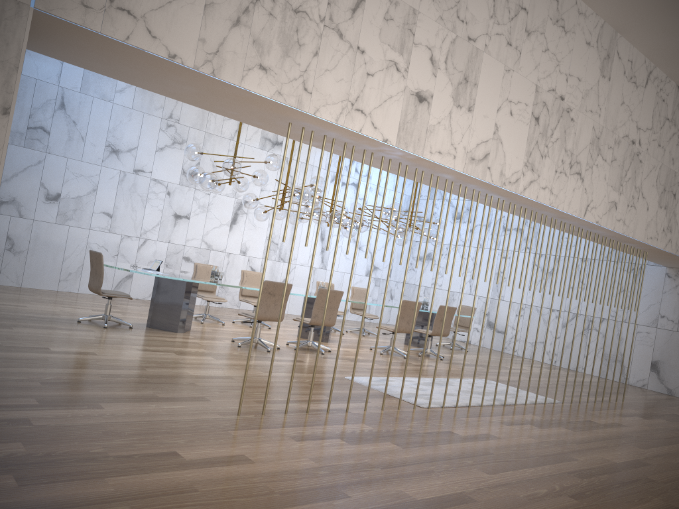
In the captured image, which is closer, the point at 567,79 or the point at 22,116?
the point at 567,79

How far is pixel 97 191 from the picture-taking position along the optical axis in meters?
11.4

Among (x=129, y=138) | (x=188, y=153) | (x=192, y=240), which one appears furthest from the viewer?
(x=192, y=240)

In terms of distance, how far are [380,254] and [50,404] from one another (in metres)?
12.6

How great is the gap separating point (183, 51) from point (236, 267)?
386 inches

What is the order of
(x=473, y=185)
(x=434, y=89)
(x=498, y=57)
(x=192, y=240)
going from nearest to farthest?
(x=434, y=89)
(x=498, y=57)
(x=473, y=185)
(x=192, y=240)

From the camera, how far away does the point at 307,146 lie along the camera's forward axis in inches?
570

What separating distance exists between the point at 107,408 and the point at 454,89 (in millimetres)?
4194

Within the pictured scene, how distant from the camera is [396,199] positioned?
16645 mm

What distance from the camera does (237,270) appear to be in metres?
13.5

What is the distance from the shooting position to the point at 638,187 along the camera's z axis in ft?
27.9

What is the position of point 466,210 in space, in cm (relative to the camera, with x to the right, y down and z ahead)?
(343, -119, 1589)

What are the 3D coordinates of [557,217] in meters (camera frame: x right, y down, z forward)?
(2.90, -0.50, 7.79)

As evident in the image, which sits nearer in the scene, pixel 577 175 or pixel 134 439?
pixel 134 439

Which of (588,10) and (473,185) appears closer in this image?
(473,185)

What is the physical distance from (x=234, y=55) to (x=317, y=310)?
17.3 ft

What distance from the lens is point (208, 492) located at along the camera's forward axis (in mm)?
3207

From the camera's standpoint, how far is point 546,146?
6869 millimetres

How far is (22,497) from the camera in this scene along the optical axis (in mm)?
2786

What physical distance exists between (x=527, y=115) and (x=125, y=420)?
5121 mm

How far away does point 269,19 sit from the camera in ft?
14.3

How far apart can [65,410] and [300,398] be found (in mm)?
2261

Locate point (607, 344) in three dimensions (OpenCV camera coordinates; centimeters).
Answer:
(572, 193, 1253)
